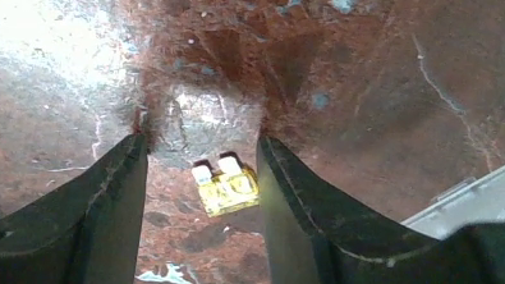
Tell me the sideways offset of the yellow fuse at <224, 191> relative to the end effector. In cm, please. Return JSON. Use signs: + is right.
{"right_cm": 1.2}

